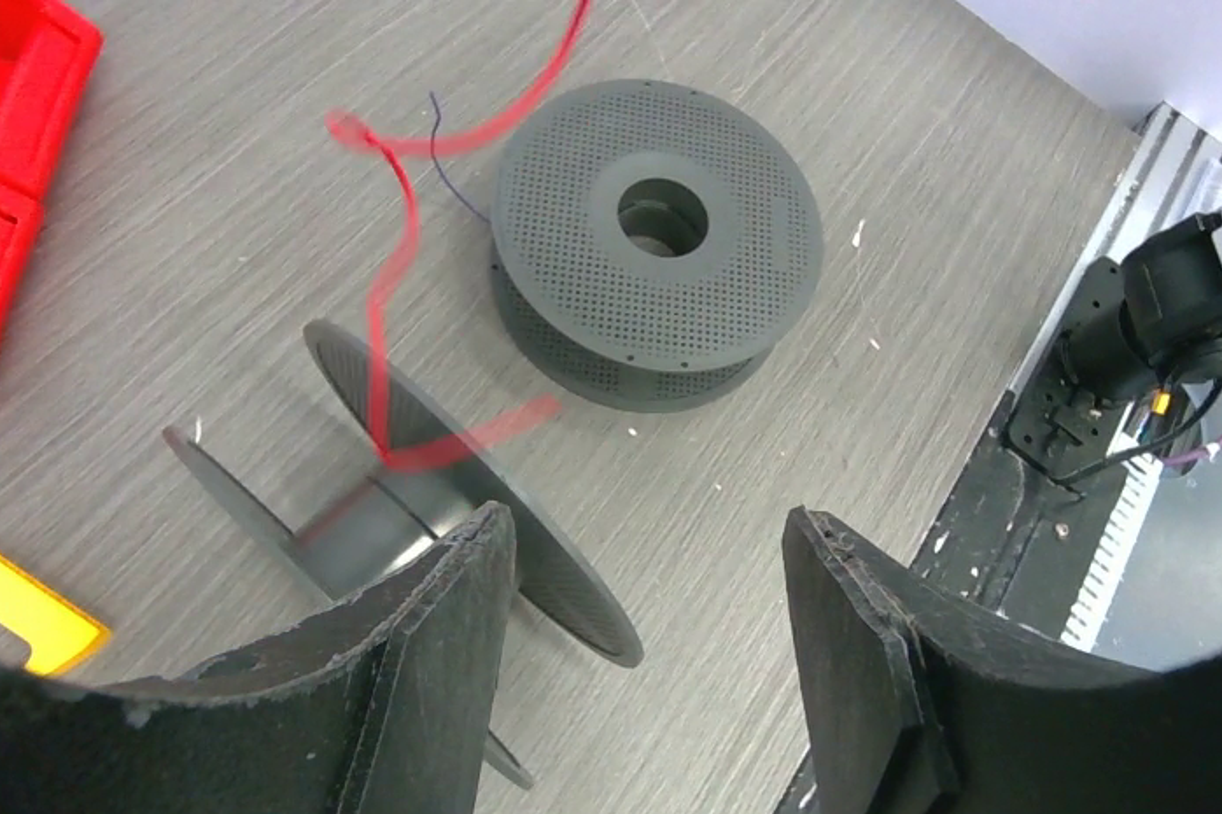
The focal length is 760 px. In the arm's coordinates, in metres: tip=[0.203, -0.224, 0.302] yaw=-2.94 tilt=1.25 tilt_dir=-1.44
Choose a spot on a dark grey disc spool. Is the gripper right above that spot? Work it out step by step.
Dark grey disc spool: pixel (655, 270)
Going straight down, the gripper lands at: (554, 643)
Error right in the image ≈ 0.041 m
Error up in the image ≈ 0.199 m
Image right, in the arm's axes = (cos(yaw), sin(yaw)) = (cos(-2.94), sin(-2.94)) = (-0.980, -0.200)
Image up, in the arm's axes = (-sin(yaw), cos(yaw)) = (0.200, -0.980)
Move = error right × image right + error up × image up = 0.041 × (-0.980, -0.200) + 0.199 × (0.200, -0.980) = (0.000, -0.203) m
New position = tip + move = (0.203, -0.224) + (0.000, -0.203) = (0.203, -0.427) m
Distance to move = √(0.000² + (-0.203)²) = 0.203 m
Lined up (within 0.02 m)? 0.203 ≥ 0.02, so no
